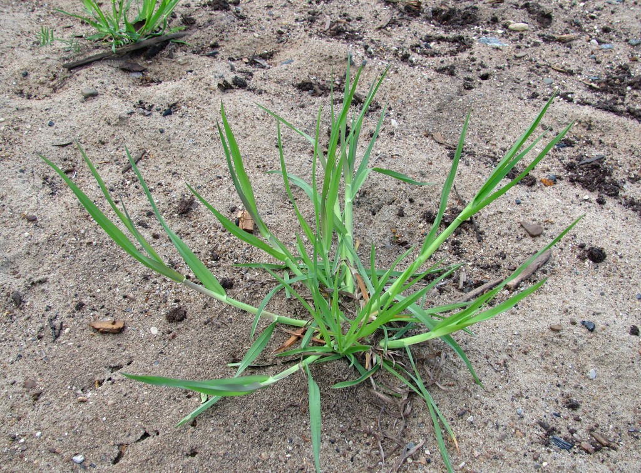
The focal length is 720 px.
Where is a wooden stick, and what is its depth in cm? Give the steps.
Position in the image: (125, 49)
Edges: (62, 66), (185, 31)
Span in pixels = sqrt((185 - 62)**2 + (66 - 31)**2) = 128 px
Real span ~ 10.0 cm
Depth = focal length * real span / span in pixels = 720 * 10.0 / 128 = 56.2 cm
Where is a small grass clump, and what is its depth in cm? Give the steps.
Position in the image: (335, 267)
Edges: (96, 221), (542, 283)
Span in pixels = sqrt((542 - 96)**2 + (283 - 221)**2) = 450 px
Real span ~ 23.5 cm
Depth = focal length * real span / span in pixels = 720 * 23.5 / 450 = 37.6 cm
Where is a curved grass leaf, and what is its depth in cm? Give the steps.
Position in the image: (208, 385)
Edges: (123, 373), (263, 386)
Span in pixels = sqrt((263 - 123)**2 + (386 - 373)**2) = 141 px
Real span ~ 6.3 cm
Depth = focal length * real span / span in pixels = 720 * 6.3 / 141 = 32.2 cm
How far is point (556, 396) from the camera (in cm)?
38.0
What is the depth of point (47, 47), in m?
0.568
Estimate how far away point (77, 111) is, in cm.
51.6
